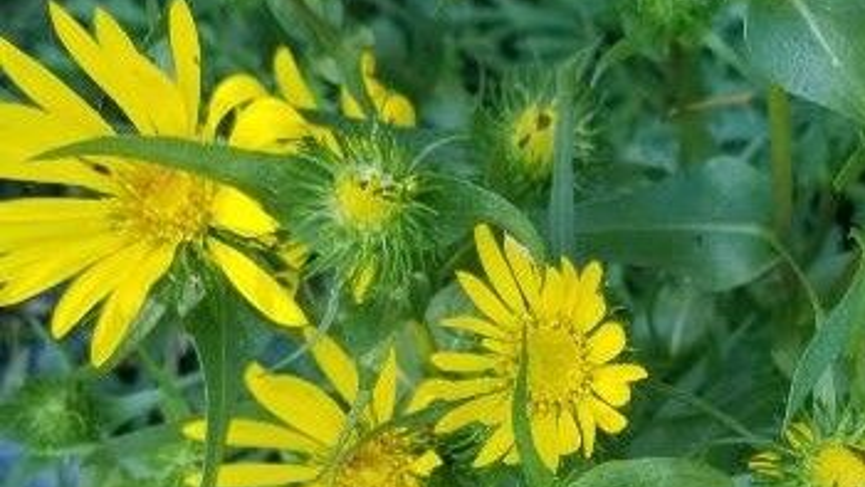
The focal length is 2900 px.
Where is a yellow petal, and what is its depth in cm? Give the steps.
Position in the image: (255, 285)
Endpoints: (206, 241), (305, 325)
Size in pixels = sqrt((305 - 206)^2 + (325 - 241)^2) = 130 px
True size ≈ 1.9 cm
Depth = focal length * true size / size in pixels = 2900 * 1.9 / 130 = 42.4 cm
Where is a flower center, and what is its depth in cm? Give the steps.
Position in the image: (164, 203)
Endpoints: (117, 194), (211, 213)
Size in pixels = sqrt((211 - 117)^2 + (213 - 194)^2) = 96 px
True size ≈ 1.5 cm
Depth = focal length * true size / size in pixels = 2900 * 1.5 / 96 = 45.3 cm
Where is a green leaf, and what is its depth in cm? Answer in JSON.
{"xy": [221, 381], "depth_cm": 42.7}
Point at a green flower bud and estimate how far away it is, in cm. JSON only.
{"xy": [841, 485], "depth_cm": 42.5}
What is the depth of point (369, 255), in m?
0.42
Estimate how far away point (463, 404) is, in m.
0.46
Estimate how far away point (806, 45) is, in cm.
42.2
